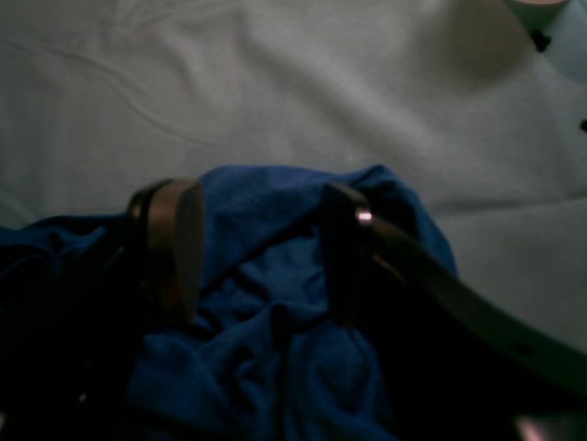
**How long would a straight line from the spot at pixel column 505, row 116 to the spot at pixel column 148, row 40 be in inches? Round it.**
12 inches

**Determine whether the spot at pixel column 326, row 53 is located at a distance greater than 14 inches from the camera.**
no

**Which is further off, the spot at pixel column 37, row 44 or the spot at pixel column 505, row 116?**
the spot at pixel column 37, row 44

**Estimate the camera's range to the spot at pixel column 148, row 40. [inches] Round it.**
12 inches

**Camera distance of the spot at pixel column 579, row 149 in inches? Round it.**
9 inches

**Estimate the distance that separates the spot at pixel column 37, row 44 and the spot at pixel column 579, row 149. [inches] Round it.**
18 inches

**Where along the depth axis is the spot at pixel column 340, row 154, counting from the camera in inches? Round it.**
10 inches

